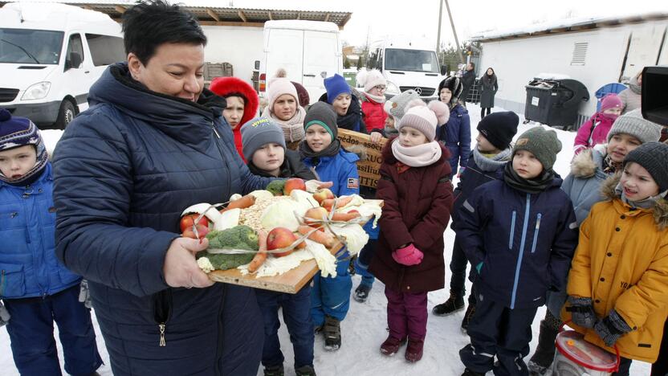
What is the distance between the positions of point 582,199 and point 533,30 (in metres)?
9.48

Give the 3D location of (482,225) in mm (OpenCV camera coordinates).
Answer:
(972, 245, 2389)

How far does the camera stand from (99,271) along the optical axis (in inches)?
38.5

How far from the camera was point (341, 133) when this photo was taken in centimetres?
333

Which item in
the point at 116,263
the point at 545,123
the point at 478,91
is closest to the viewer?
the point at 116,263

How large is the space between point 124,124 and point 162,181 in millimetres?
211

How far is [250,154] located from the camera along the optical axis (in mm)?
2359

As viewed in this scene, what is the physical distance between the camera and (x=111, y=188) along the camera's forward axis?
1069 millimetres

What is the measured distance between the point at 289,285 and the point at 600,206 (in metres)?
2.00

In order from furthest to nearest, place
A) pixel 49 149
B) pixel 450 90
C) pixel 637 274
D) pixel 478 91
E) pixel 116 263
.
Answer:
pixel 478 91 > pixel 450 90 > pixel 49 149 > pixel 637 274 > pixel 116 263

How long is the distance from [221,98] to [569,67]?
13801mm

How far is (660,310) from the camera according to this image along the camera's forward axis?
1957mm

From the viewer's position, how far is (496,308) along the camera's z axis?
2.34 meters

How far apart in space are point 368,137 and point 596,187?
1731mm

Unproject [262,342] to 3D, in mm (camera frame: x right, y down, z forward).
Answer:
(-349, 750, 1767)

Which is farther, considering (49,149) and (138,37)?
(49,149)

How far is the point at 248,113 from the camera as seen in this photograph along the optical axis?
3.01 meters

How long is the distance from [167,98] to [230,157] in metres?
0.35

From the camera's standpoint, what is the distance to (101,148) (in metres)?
1.08

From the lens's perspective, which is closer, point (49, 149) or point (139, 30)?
point (139, 30)

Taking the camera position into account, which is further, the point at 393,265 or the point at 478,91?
the point at 478,91

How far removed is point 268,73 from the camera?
8.27 metres

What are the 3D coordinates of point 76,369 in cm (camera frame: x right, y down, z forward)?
(-162, 115, 230)
